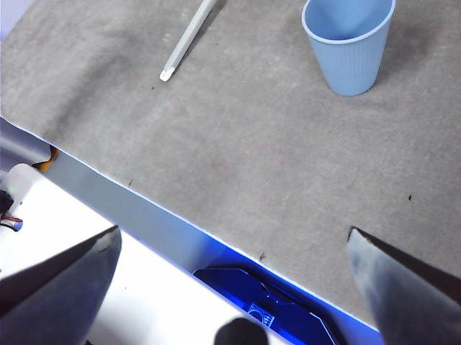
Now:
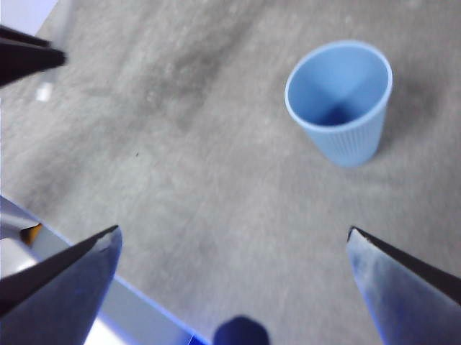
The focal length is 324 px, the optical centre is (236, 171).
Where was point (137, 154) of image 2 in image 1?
[152, 88]
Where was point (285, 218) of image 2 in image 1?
[290, 139]
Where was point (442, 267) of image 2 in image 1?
[424, 172]
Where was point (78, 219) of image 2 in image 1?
[94, 144]
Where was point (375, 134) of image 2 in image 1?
[376, 55]
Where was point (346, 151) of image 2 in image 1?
[350, 70]
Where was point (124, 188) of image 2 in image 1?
[140, 117]
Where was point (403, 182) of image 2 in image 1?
[395, 107]
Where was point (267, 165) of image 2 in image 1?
[276, 96]
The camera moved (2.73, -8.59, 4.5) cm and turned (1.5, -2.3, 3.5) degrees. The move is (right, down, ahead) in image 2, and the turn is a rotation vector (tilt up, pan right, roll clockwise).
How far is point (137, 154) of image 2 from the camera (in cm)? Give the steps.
Same point in image 1: (152, 88)
Lens distortion: small
With the camera's turn undone = (152, 88) rotated by (-1.5, 2.3, -3.5) degrees = (162, 103)
Disparity in y = 103 − 154 = -51 px
Pixels from centre = 103 − 171 = -68 px
Depth = (focal length × move down − pixels from centre × move ahead) / disparity = (324 × (-8.59) − (-68) × 4.5) / (-51) = (-2783.16 − (-306)) / (-51) = -2477.16 / (-51) = 48.6 cm
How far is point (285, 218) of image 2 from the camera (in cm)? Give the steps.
Same point in image 1: (290, 139)
Lens distortion: small
With the camera's turn undone = (290, 139) rotated by (-1.5, 2.3, -3.5) degrees = (301, 144)
Disparity in y = 144 − 218 = -74 px
Pixels from centre = 144 − 171 = -27 px
Depth = (focal length × move down − pixels from centre × move ahead) / disparity = (324 × (-8.59) − (-27) × 4.5) / (-74) = (-2783.16 − (-121.5)) / (-74) = -2661.66 / (-74) = 36.0 cm
